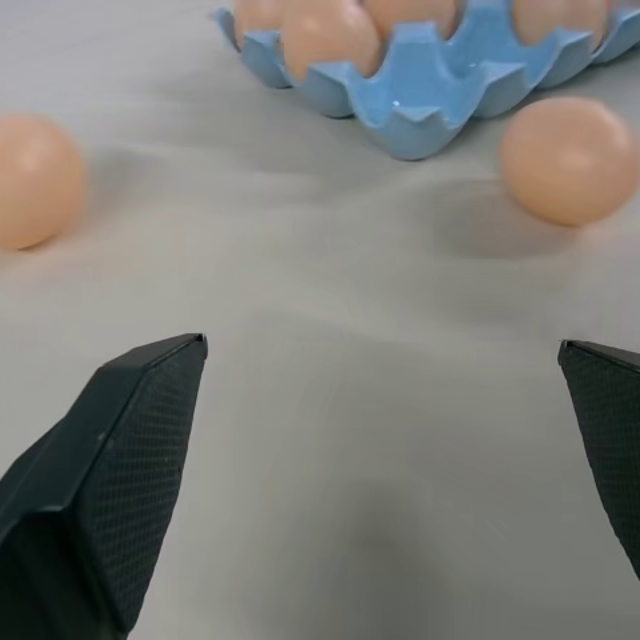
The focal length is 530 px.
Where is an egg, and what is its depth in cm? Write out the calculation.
Position in the image: (323, 30)
Opposite edges: (282, 41), (380, 41)
Size in the image = 380 − 282 = 98 px
Real size ≈ 4.2 cm
Distance = focal length × real size ÷ size in the image = 530 × 4.2 ÷ 98 = 22.7 cm
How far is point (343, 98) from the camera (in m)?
0.21
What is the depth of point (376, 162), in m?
0.23
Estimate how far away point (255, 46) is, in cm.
23.2
